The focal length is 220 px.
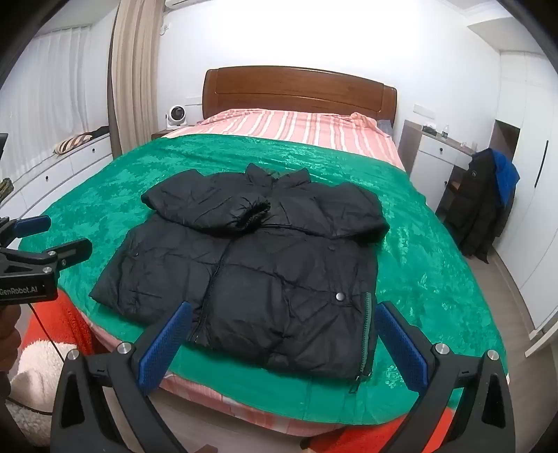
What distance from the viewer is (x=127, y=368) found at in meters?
0.05

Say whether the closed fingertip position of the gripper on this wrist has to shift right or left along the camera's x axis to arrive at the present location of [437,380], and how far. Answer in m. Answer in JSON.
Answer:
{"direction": "right", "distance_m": 0.055}

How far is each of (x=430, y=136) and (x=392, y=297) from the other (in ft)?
5.51

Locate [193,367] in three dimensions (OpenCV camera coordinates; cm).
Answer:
(-12.5, 17.7, 24.5)

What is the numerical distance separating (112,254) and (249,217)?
0.35 metres

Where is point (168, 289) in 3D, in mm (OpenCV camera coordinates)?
(-163, 70, 274)

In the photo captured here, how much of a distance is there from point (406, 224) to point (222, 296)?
1.831 ft

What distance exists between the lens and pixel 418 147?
1.40 m

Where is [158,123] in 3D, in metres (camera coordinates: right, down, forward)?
(-1.591, -1.500, 2.138)

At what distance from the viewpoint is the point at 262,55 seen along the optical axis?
58.77 inches

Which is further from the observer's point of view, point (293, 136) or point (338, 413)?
point (293, 136)

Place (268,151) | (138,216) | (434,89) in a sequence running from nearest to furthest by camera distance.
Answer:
1. (138,216)
2. (268,151)
3. (434,89)

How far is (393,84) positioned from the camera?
1433mm

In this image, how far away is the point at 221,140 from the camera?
3.667 feet

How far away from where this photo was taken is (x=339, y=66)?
4.742 feet

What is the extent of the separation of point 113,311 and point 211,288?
21.2cm

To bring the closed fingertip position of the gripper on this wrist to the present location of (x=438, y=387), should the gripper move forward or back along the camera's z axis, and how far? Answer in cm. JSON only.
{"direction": "back", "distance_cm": 8.2}

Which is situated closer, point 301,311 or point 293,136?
point 301,311

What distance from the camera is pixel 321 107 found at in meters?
1.65

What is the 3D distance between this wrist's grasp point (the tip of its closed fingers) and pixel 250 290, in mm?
149

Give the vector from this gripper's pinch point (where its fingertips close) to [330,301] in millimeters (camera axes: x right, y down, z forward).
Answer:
(59, 41, 132)

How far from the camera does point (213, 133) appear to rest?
1243 mm

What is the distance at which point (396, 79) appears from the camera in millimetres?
1387

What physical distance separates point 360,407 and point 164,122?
301.8 centimetres

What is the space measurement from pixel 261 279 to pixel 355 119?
1820 millimetres

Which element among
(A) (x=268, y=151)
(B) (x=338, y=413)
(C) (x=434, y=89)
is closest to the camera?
(B) (x=338, y=413)

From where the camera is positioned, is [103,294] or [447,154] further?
[447,154]
